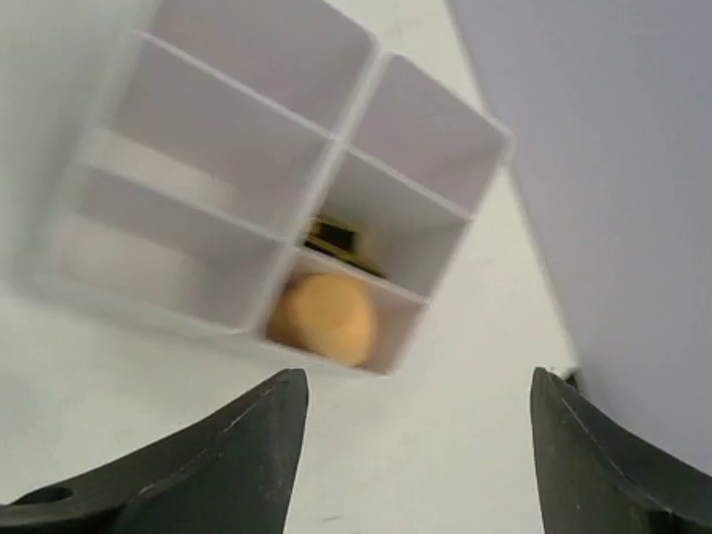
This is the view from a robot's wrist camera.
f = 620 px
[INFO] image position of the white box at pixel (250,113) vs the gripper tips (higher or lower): higher
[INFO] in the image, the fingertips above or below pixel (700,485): above
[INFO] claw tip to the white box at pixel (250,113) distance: 200mm
